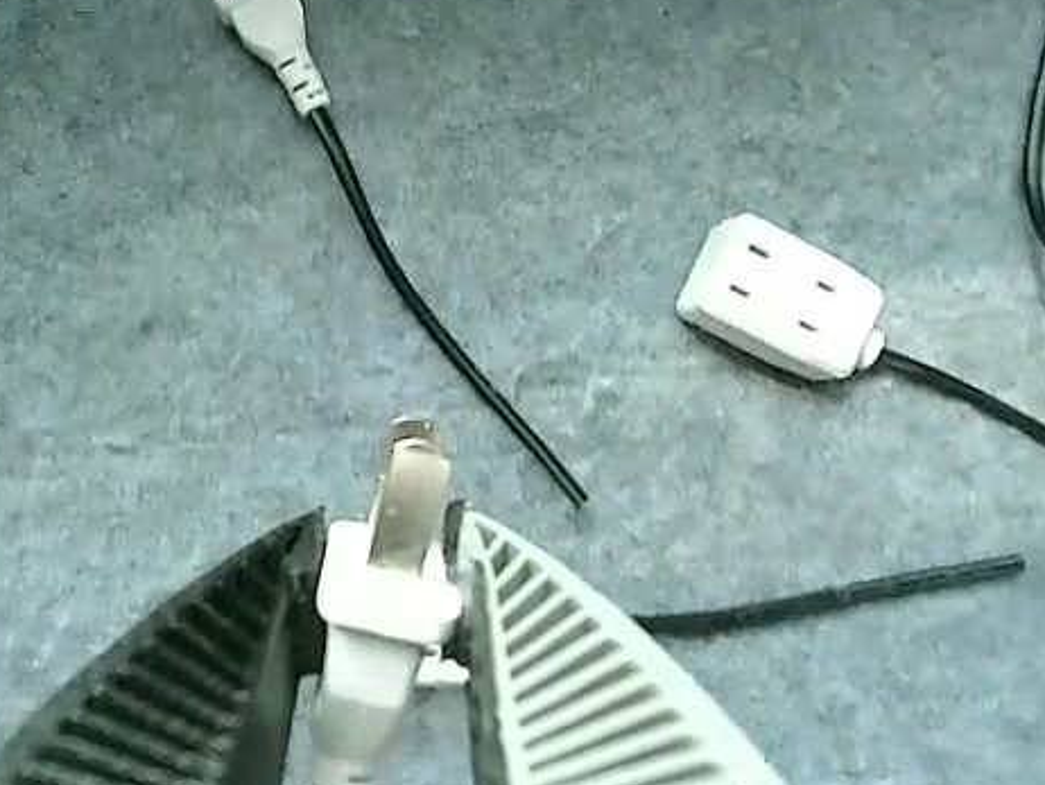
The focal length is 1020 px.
Is it the loose white plug @ (263, 14) or the white two-prong plug @ (365, 652) that's farther from the camera?
A. the loose white plug
B. the white two-prong plug
Answer: A.
Exceeds 2cm in width: the white outlet socket?
A. No
B. Yes
Answer: B.
Whats the length of the white outlet socket
A. 5.3cm
B. 2.9cm
Answer: A.
If you stretched a string from the loose white plug @ (263, 14) straight to the white outlet socket @ (779, 297), how long would it be?
A. 8.2cm
B. 53.7cm
C. 28.8cm
D. 15.4cm
Answer: D.
